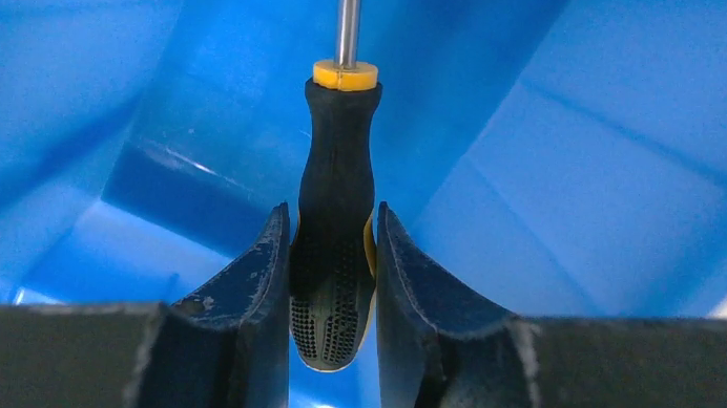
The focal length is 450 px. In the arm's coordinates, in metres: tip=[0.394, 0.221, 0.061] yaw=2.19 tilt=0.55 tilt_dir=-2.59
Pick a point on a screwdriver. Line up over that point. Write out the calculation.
Screwdriver: pixel (331, 251)
Going straight down, the gripper lands at: (338, 216)
Error right in the image ≈ -0.003 m
Error up in the image ≈ 0.003 m
Image right, in the arm's axes = (cos(yaw), sin(yaw)) = (cos(2.19), sin(2.19)) = (-0.580, 0.814)
Image up, in the arm's axes = (-sin(yaw), cos(yaw)) = (-0.814, -0.580)
Move = error right · image right + error up · image up = -0.003 · (-0.580, 0.814) + 0.003 · (-0.814, -0.580) = (-0.001, -0.004) m
New position = tip + move = (0.394, 0.221) + (-0.001, -0.004) = (0.393, 0.217) m
Length of the move = √((-0.001)² + (-0.004)²) = 0.004 m
Already lined up (within 0.02 m)? 0.004 < 0.02, so yes
